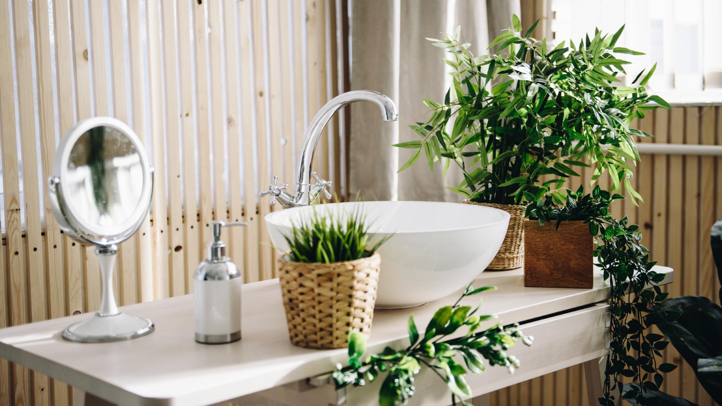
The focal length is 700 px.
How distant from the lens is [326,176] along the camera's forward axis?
2609 millimetres

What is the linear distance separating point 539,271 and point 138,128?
4.18 feet

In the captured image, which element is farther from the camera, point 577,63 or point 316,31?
point 316,31

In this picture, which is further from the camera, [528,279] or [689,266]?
[689,266]

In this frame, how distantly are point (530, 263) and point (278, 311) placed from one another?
49 cm

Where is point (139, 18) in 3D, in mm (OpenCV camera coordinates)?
(-645, -538, 2037)

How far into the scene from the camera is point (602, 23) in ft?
7.22

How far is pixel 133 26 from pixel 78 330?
1.25m

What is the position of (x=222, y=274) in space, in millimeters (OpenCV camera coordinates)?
(-192, 99, 968)

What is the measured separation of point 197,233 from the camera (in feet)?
7.36

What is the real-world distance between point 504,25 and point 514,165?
2.89ft

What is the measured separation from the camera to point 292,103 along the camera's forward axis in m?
2.49

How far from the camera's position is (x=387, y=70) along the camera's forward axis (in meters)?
2.41

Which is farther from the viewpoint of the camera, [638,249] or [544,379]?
[544,379]

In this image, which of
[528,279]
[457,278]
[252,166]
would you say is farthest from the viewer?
[252,166]

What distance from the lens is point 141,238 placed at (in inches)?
82.1

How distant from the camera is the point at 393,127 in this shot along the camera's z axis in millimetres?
2420

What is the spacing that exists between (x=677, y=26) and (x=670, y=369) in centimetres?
119

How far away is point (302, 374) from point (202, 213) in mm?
1424

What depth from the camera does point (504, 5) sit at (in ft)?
7.30

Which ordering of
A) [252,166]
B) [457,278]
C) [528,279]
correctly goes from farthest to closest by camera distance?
[252,166] > [528,279] > [457,278]

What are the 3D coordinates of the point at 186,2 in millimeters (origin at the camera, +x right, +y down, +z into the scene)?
(-537, -619, 2158)

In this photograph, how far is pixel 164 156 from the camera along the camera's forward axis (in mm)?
2146
